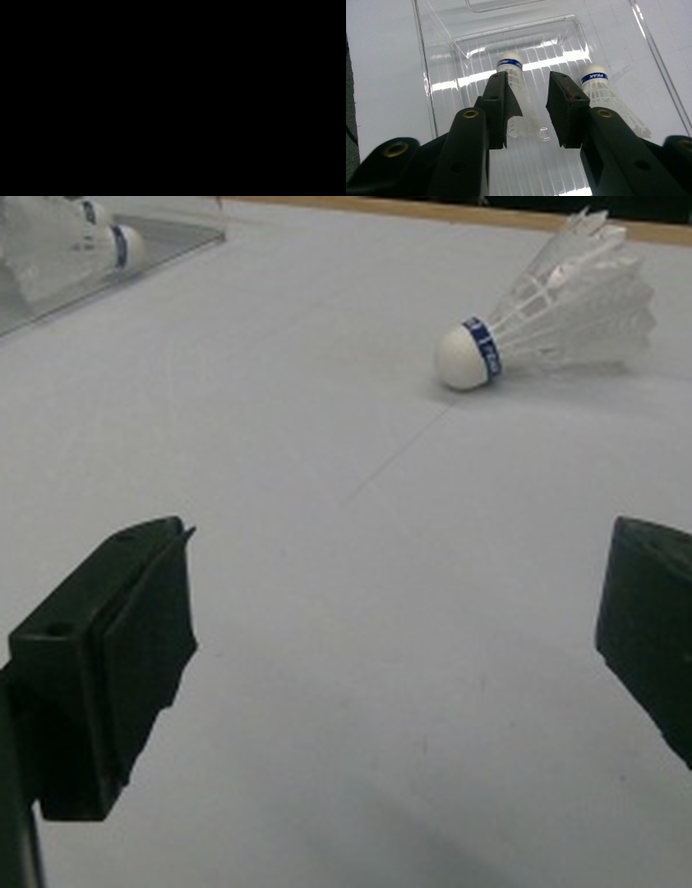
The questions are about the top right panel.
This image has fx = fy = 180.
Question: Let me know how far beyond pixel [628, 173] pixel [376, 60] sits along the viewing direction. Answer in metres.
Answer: 0.140

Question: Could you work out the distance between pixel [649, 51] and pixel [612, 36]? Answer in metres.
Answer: 0.048

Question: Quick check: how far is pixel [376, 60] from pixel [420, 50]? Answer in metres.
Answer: 0.047

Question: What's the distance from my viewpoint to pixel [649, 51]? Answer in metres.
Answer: 0.208

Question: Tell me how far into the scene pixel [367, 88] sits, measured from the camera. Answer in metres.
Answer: 0.183

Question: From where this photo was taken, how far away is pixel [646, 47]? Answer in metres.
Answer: 0.210

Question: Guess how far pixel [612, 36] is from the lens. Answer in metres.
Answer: 0.210

